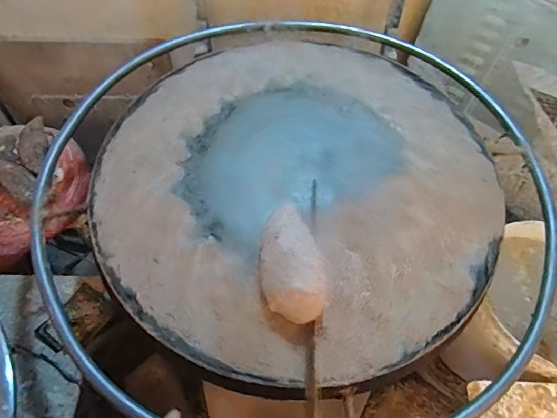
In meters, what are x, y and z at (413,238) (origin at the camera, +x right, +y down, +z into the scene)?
(0.196, 0.043, 0.591)

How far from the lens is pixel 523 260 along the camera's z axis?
82.0 cm

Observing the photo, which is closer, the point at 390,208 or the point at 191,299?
the point at 191,299

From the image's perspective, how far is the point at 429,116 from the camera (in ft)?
2.314

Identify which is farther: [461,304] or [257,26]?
[257,26]

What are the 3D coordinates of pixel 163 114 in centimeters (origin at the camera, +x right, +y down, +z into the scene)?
(-20.3, -16.7, 71.5)

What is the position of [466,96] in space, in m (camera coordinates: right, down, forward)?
(0.453, -0.271, 0.976)

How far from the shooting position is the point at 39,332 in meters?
0.725

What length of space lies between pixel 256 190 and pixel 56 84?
825mm

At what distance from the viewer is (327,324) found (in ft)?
1.728

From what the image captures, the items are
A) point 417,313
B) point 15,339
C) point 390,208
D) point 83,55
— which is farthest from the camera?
point 83,55

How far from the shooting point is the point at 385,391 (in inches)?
41.96

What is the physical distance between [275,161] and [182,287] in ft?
0.820

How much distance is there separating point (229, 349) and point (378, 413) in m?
0.677

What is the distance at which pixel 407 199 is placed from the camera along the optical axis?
622 mm

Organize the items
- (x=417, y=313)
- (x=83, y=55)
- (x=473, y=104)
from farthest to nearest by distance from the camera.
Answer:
(x=83, y=55)
(x=473, y=104)
(x=417, y=313)

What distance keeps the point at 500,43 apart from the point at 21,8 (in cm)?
115.4

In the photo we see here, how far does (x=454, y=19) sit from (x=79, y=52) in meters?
0.931

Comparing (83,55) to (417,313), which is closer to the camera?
(417,313)

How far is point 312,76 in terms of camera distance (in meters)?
0.760

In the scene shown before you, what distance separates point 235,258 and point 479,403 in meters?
0.367

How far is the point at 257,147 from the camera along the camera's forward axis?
67.3 centimetres

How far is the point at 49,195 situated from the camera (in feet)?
2.610
